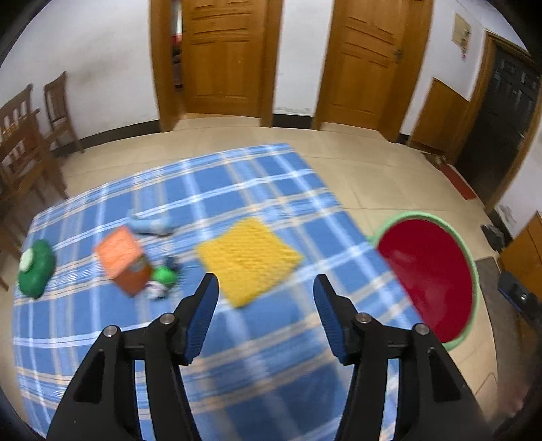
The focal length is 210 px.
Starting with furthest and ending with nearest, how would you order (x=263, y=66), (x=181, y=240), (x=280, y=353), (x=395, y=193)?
(x=263, y=66), (x=395, y=193), (x=181, y=240), (x=280, y=353)

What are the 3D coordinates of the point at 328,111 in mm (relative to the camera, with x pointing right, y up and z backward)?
(588, 1105, -1765)

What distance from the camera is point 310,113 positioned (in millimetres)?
1600

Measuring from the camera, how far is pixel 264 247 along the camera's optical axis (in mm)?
208

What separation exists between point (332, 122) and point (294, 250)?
81.86 inches

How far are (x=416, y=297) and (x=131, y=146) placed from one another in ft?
6.66

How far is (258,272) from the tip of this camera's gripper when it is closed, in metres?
0.06

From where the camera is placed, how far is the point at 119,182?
285mm

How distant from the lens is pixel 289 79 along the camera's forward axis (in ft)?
4.40

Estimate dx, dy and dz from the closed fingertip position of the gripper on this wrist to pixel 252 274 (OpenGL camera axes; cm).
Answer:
(-1.4, -1.2, -6.0)

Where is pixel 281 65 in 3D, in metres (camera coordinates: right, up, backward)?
(0.097, 1.202, -1.242)

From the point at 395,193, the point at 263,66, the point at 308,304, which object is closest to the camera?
the point at 308,304

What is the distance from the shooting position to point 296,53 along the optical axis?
45.78 inches

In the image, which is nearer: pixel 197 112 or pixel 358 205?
pixel 358 205

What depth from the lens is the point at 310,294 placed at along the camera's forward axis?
0.641 feet

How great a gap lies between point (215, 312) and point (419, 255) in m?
0.41

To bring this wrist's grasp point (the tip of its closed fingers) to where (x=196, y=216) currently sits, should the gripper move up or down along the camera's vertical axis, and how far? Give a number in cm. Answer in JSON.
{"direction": "up", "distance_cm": 4.5}

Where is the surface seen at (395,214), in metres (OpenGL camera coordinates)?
(0.768, 0.060, -1.099)

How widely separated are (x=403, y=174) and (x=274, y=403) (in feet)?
5.91

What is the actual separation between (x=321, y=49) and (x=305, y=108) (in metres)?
0.56

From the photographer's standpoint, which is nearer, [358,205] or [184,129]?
[358,205]

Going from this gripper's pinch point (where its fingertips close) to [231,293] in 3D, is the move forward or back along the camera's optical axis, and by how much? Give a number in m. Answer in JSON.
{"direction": "forward", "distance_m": 0.044}

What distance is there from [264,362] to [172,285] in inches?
4.56

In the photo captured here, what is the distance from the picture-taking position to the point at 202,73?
1489mm

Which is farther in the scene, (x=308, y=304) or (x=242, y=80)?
(x=242, y=80)

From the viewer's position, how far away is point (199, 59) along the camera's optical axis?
1.38 m

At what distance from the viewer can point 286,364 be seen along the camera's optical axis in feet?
0.49
